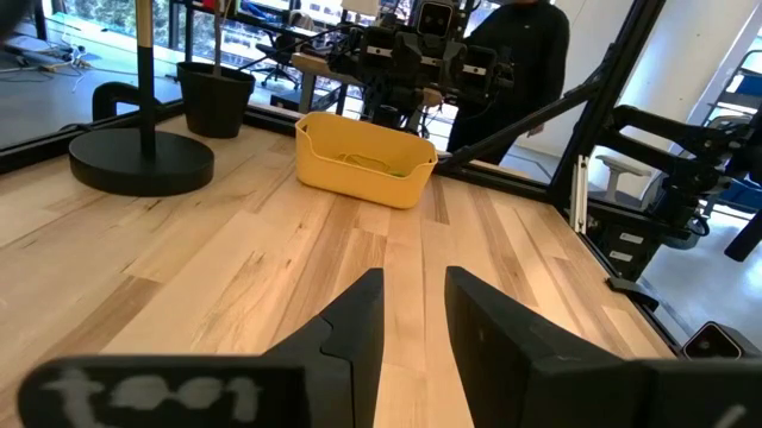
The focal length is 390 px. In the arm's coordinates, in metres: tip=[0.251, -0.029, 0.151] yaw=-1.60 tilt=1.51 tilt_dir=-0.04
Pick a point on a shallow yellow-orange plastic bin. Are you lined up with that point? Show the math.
Shallow yellow-orange plastic bin: at (385, 180)
Where the gripper would land if it went straight down: below the image
Offset right in the image: about 0.016 m
Offset up in the image: about 0.418 m
Image right, in the arm's axes = (cos(yaw), sin(yaw)) = (cos(-1.60), sin(-1.60)) = (-0.029, -1.000)
Image up, in the arm's axes = (-sin(yaw), cos(yaw)) = (1.000, -0.029)
Move = offset right * image right + offset up * image up = 0.016 * (-0.029, -1.000) + 0.418 * (1.000, -0.029) = (0.418, -0.028) m
Goal = tip + move = (0.251, -0.029) + (0.418, -0.028) = (0.669, -0.057) m
Length of the move = sqrt(0.418^2 + (-0.028)^2) = 0.419 m
Lined up (within 0.02 m)? 0.419 >= 0.02, so no
